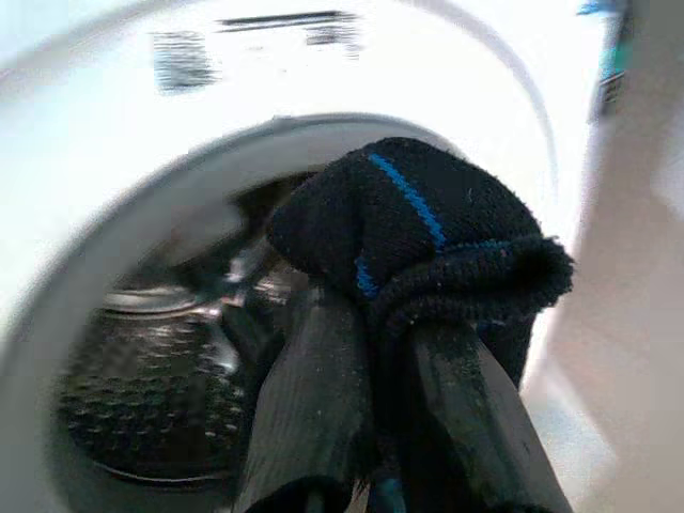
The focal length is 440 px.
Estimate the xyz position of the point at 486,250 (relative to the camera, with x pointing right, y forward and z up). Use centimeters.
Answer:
(2.1, 6.6, 0.0)

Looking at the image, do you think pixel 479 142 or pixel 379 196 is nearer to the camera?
pixel 379 196

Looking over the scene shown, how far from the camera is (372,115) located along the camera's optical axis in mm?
212

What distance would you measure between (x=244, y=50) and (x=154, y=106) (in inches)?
1.63

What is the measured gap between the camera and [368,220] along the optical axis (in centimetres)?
7.6

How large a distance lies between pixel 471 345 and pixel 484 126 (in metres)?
0.214

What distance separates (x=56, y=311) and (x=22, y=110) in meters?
0.085

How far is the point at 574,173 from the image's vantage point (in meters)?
0.311

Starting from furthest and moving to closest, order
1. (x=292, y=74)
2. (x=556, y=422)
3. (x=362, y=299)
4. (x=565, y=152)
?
(x=556, y=422), (x=565, y=152), (x=292, y=74), (x=362, y=299)

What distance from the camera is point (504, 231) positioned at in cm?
7.1

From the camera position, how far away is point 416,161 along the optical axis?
0.076 m

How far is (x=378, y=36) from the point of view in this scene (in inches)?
7.61

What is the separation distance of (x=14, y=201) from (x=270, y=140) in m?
0.100

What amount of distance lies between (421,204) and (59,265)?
0.543 ft

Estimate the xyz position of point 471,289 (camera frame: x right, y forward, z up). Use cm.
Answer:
(1.9, 6.5, -0.5)

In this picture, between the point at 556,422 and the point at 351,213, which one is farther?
the point at 556,422

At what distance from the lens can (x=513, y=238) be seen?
0.226 feet

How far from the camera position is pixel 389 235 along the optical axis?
2.83 inches

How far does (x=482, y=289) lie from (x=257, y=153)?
0.152m

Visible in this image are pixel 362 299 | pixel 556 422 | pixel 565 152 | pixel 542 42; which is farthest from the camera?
pixel 556 422

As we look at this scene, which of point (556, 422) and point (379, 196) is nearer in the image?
point (379, 196)

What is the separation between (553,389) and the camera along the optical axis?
0.465 m

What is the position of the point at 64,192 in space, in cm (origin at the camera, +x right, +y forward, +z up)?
(-10.6, 16.1, 2.3)
